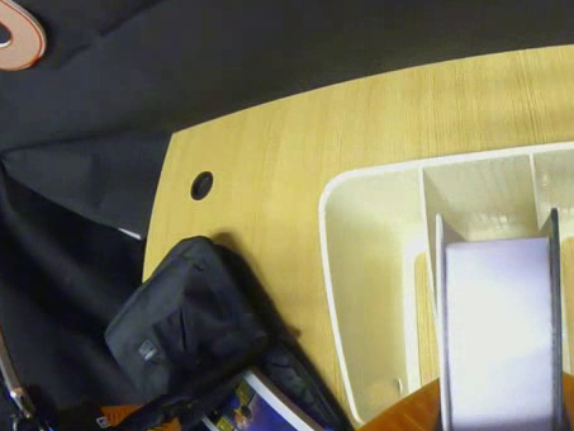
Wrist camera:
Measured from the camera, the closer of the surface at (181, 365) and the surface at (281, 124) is the surface at (181, 365).
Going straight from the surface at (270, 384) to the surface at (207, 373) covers 80 mm.
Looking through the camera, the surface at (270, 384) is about 464 mm away.
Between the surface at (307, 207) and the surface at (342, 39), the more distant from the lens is the surface at (307, 207).
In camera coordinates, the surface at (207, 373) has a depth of 462 mm.
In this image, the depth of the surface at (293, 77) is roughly 578 mm.
